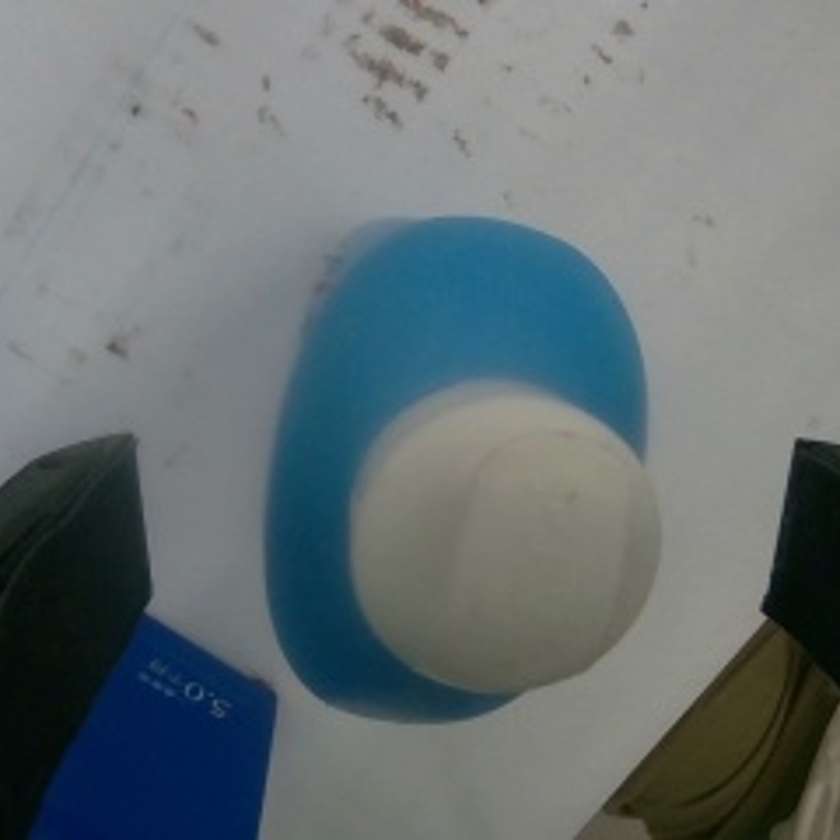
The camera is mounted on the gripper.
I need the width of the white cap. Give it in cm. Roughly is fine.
The white cap: about 3cm.
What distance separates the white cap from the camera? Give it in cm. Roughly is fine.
It's roughly 7cm from the lens.
